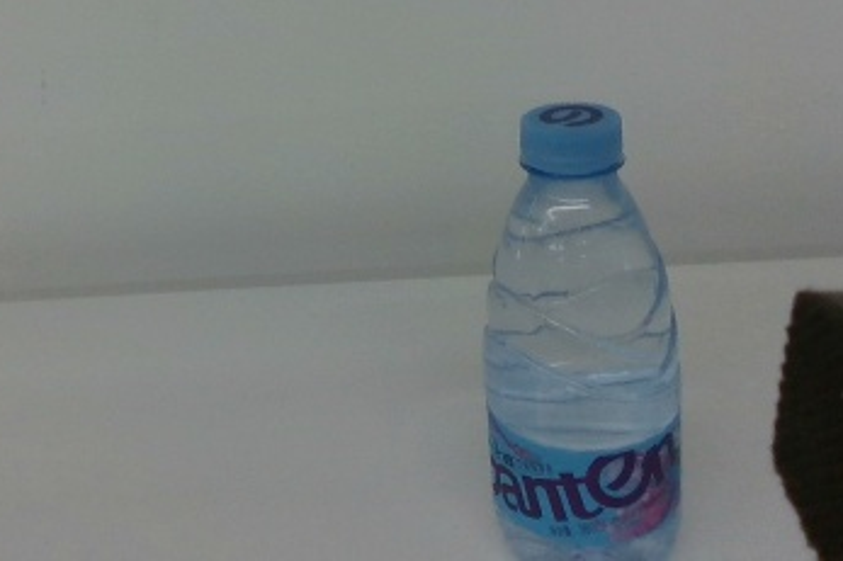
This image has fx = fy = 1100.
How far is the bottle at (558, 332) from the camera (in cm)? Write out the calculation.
Real size: about 5.9 cm
Edges: (487, 332), (676, 332)
Size in pixels = 676 - 487 = 189 px
Distance from the camera = focal length * real size / size in pixels = 1100 * 5.9 / 189 = 34.3 cm
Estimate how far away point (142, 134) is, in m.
0.642
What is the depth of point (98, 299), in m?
0.616
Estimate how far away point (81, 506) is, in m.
0.445
